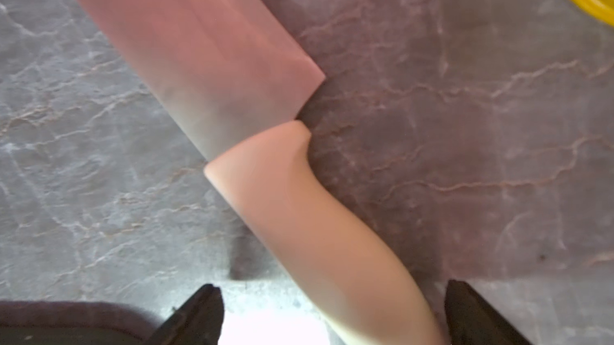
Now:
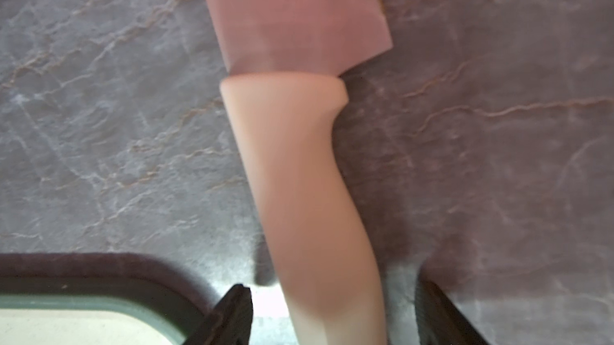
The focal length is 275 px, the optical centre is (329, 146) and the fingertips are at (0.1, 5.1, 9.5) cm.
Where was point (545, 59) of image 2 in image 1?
[483, 148]
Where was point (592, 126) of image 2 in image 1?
[520, 203]
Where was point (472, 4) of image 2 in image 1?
[427, 101]
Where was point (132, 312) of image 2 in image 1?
out of view
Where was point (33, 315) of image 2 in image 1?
out of view
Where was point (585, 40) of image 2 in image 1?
[512, 135]
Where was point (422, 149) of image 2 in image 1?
[385, 214]
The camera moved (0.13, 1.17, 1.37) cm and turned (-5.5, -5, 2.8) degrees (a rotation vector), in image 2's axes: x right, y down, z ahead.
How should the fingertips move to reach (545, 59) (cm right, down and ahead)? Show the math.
Same point in image 1: (483, 148)
Lens distortion: small, but non-square pixels can throw off triangulation
Estimated depth: about 7.8 cm
Right of the camera: about 6.2 cm
Down from the camera: about -2.3 cm
Offset = (right, down, depth) - fingertips = (6.2, -2.3, 7.8) - (0.1, 5.1, 9.5) = (6.1, -7.4, -1.7) cm
Would closing now pinch that exact spot? no
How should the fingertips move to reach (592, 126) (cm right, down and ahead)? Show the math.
Same point in image 1: (520, 203)
Lens distortion: small, but non-square pixels can throw off triangulation
Estimated depth: about 8.0 cm
Right of the camera = (x - centre x) * depth / focal length = (592 - 329) * 8.0 / 275 = 7.7 cm
Down from the camera = (y - centre y) * depth / focal length = (126 - 146) * 8.0 / 275 = -0.6 cm
Offset = (right, down, depth) - fingertips = (7.7, -0.6, 8.0) - (0.1, 5.1, 9.5) = (7.6, -5.7, -1.5) cm
Would closing now pinch that exact spot? no
